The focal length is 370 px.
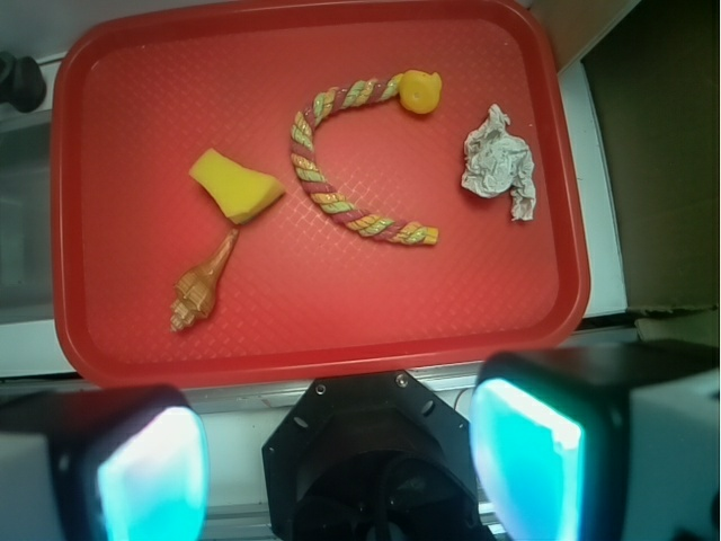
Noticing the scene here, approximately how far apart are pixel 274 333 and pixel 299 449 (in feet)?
0.283

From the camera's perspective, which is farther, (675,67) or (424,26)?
(424,26)

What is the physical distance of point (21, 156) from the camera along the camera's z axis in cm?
29.8

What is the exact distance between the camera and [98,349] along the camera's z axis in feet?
0.934

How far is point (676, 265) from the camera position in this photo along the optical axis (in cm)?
25.4

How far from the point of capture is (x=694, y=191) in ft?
0.763

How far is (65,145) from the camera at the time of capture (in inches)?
11.29

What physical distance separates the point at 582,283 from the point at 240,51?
335mm

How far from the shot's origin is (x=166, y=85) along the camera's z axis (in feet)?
0.984

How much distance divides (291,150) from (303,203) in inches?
1.68

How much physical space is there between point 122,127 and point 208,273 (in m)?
0.147

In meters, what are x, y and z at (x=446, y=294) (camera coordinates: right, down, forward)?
(0.083, 0.015, 0.294)

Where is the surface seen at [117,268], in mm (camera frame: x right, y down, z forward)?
(-179, -6, 290)

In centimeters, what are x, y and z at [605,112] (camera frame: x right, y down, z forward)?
(22.7, -14.1, 30.2)

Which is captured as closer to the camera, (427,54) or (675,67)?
(675,67)

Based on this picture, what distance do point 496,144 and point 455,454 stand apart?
22.2 centimetres

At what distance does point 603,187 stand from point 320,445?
311 mm

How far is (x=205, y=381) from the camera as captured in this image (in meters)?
0.277

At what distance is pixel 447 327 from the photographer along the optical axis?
0.958 ft

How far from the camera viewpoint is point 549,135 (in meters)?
0.295
